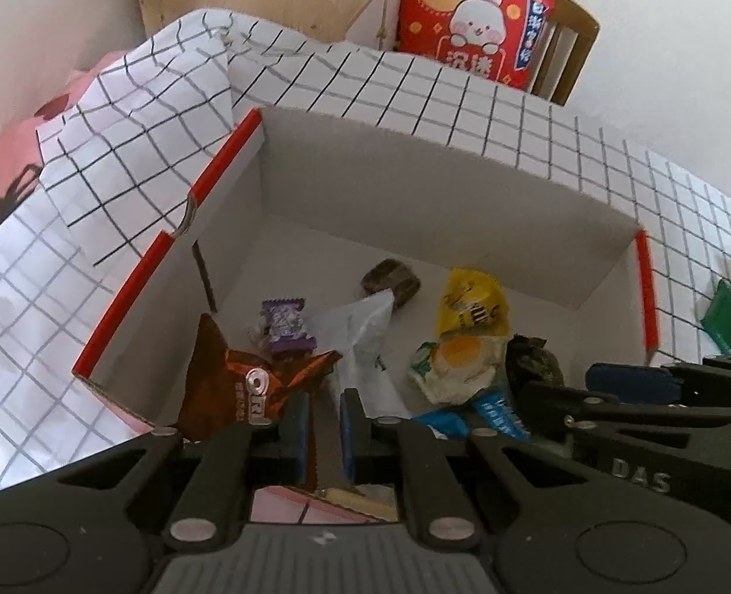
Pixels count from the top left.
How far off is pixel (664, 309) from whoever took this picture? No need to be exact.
35 centimetres
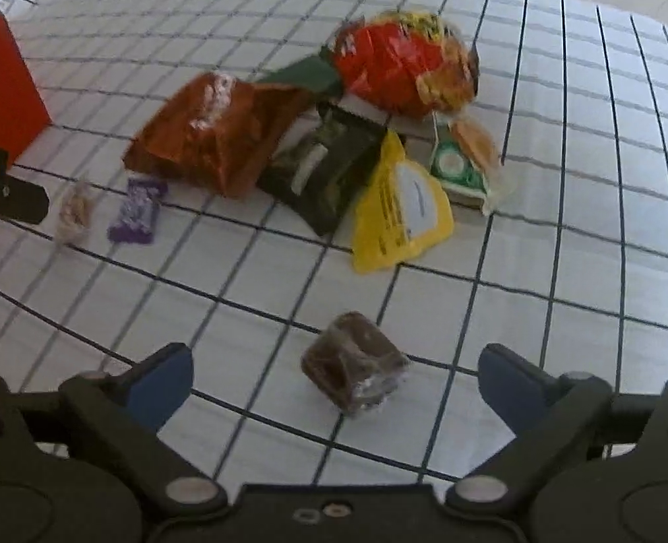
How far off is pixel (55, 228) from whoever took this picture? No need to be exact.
27 centimetres
